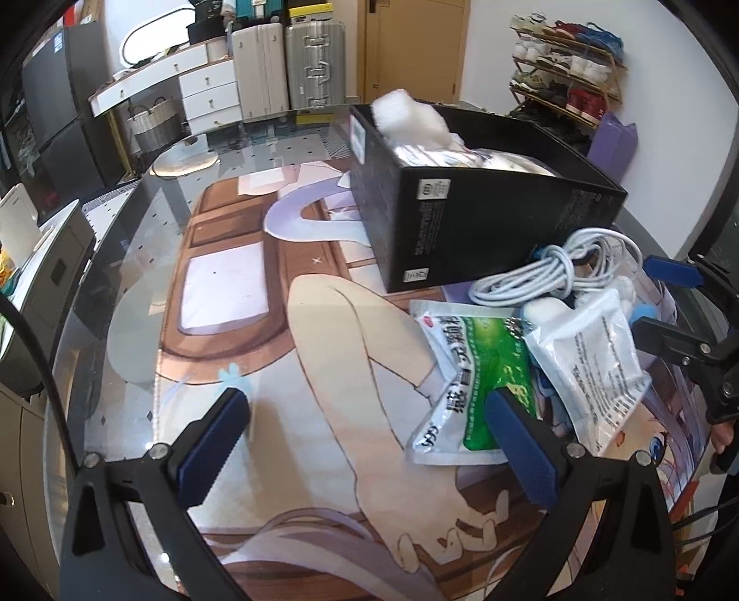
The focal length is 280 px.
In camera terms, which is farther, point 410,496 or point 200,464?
point 410,496

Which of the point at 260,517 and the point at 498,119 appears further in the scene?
the point at 498,119

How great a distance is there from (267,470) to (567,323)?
145 millimetres

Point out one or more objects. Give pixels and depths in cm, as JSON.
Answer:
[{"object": "green packet", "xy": [480, 379], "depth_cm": 10.9}]

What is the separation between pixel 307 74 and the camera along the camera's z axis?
3.992 ft

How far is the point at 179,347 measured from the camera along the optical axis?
0.428ft

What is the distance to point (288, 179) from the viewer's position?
236 mm

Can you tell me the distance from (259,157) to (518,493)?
381 mm

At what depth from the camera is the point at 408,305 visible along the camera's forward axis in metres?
0.152

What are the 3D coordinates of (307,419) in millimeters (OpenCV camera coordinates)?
(-26, 48, 114)

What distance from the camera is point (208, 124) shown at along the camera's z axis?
128.5 centimetres

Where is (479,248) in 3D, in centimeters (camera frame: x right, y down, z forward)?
(6.0, -3.2, 14.2)

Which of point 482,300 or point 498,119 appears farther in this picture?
point 498,119

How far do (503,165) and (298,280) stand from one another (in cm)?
15.9

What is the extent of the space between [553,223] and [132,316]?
0.273 m

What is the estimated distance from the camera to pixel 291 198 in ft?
0.703

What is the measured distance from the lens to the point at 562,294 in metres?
0.131

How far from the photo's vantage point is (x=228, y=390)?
101 millimetres
